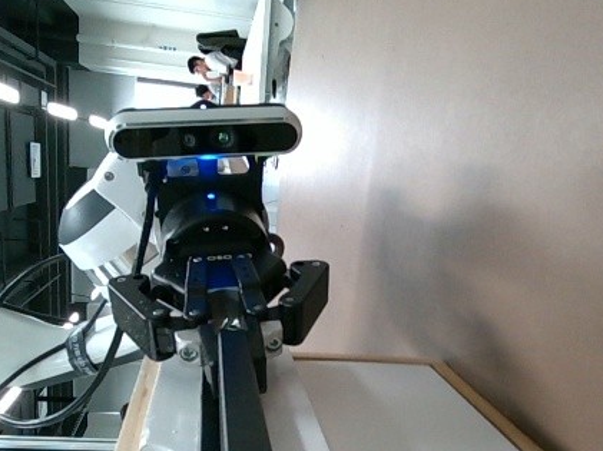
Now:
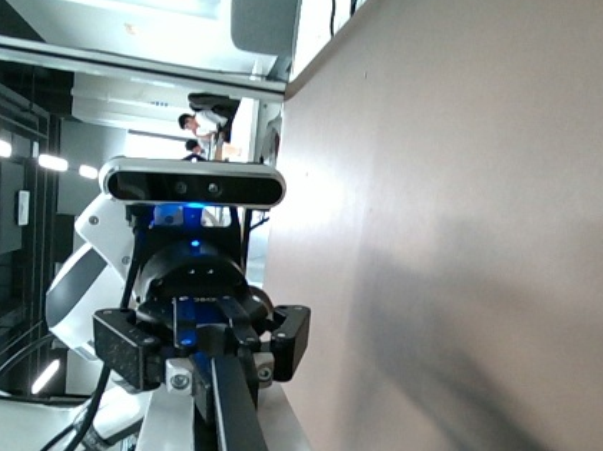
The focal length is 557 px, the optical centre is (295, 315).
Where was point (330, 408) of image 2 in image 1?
[351, 277]
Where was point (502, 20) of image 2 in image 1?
out of view
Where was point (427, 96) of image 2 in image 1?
out of view
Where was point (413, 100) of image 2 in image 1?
out of view
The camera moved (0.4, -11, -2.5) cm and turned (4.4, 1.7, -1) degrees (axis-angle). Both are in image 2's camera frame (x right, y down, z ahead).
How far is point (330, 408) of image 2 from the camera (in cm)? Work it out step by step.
In image 1: (351, 277)
Lens distortion: small
Corrected for the turn = (351, 277) rotated by (-4.4, -1.7, 1) degrees = (335, 321)
Disparity in y = 321 - 408 = -87 px
Pixels from centre = 321 - 315 = 6 px
Depth = (focal length × move down - pixels from centre × move ahead) / disparity = (557 × (-11) - 6 × (-2.5)) / (-87) = (-6127 - (-15)) / (-87) = -6112 / (-87) = 70.3 cm
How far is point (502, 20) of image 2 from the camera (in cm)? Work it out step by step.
In image 1: out of view, so can't triangulate
Estimated depth ≈ 36.6 cm
